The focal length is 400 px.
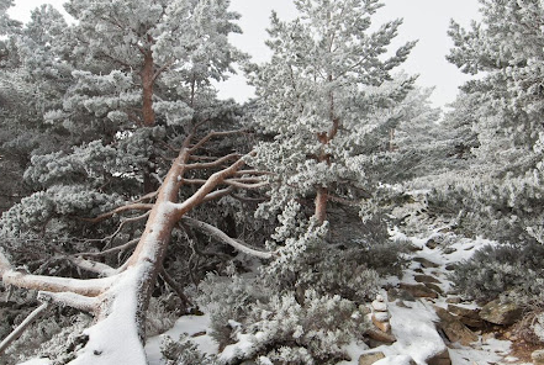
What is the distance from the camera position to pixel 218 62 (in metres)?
12.4

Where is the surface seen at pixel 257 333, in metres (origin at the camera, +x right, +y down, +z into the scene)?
(-0.25, 2.48, 6.49)

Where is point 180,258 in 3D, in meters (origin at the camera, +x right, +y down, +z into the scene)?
(-2.57, 2.13, 10.99)

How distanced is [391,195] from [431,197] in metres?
0.99

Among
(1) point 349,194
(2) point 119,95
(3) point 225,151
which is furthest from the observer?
(3) point 225,151

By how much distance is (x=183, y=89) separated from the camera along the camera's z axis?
41.2 feet

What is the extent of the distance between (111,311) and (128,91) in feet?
21.4

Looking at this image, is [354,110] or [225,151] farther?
[225,151]

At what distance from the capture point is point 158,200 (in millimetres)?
9519

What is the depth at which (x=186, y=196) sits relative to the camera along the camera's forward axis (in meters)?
12.0

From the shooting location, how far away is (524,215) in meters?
7.34

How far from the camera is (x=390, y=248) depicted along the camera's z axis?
9084 mm

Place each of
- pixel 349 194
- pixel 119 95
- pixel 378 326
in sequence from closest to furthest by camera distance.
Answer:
pixel 378 326, pixel 349 194, pixel 119 95

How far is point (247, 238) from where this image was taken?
1153 centimetres

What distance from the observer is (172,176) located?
10193 millimetres

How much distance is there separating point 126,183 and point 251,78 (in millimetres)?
5166

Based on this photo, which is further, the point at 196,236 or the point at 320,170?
the point at 196,236

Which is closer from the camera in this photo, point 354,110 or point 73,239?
point 354,110

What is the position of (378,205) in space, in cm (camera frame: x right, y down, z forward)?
(191, 42, 737)

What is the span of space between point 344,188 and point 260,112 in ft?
9.11

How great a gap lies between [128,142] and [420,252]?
891 cm

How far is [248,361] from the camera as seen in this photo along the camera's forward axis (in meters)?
6.17

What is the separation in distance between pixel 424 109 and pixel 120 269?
1110 inches
